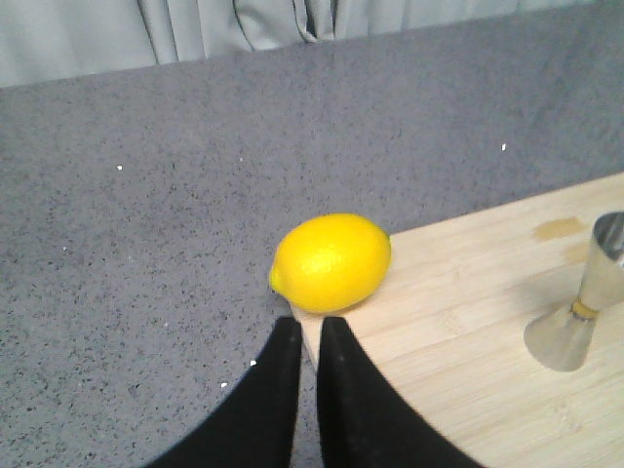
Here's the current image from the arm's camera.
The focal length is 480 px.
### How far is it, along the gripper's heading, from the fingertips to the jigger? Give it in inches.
6.7

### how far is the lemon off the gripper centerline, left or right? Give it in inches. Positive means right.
0.6

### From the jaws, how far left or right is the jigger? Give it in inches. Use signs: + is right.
6.4

